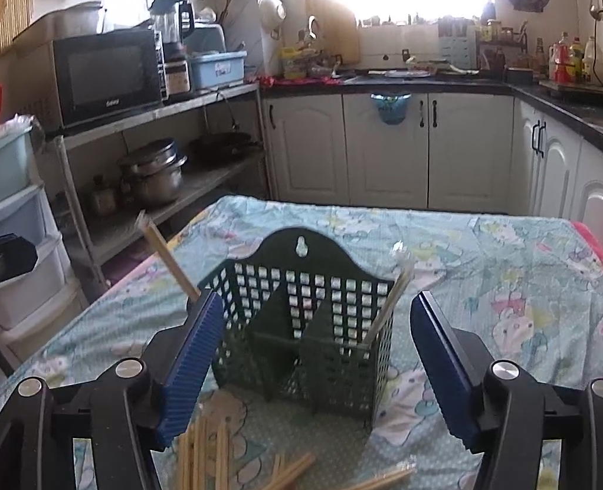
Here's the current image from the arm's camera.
(1) Depth reading at the surface at (340,147)?
Solution: 1738mm
(2) Order the surface at (545,248) and the surface at (318,324) by distance to the camera: which is closest?
Solution: the surface at (318,324)
(3) Compared with the surface at (98,51), is the surface at (327,176) closer to the camera? Return a boolean.
Solution: false
(4) Find the distance between the surface at (281,86) and the camera.
Solution: 1683mm
